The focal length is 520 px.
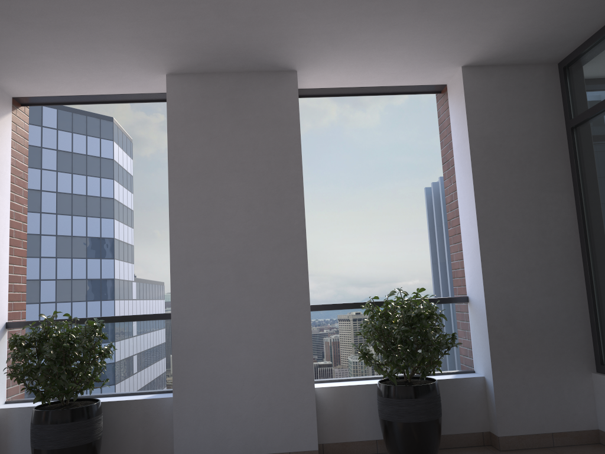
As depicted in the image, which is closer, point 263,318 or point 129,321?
point 263,318

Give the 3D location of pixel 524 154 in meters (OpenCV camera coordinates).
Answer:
(1.72, -0.56, 4.06)

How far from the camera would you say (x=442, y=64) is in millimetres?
4082

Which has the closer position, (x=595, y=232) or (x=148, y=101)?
(x=595, y=232)

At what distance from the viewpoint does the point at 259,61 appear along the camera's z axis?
12.7ft

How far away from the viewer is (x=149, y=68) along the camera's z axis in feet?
12.7

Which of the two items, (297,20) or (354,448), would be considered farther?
(354,448)

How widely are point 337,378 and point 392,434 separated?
71 cm

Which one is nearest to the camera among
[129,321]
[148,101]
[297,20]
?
[297,20]

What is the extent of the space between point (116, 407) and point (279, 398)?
1186 mm

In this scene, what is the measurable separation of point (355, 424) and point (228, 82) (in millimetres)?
2739

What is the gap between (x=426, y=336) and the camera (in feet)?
11.8

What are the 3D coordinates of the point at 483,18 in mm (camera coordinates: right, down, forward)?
(1178, -1359, 3409)

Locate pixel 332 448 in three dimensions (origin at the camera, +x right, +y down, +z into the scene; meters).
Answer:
(0.22, 1.62, 3.83)

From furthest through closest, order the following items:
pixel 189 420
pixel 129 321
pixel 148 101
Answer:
pixel 148 101
pixel 129 321
pixel 189 420

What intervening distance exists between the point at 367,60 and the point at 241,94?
0.98 meters

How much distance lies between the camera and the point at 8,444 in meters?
3.71

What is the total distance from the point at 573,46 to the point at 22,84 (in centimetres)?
417

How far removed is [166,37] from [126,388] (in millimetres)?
2574

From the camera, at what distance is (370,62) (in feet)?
13.0

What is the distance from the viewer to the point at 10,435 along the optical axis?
3716mm

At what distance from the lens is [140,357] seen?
403cm

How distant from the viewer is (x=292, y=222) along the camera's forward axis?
3.89 m
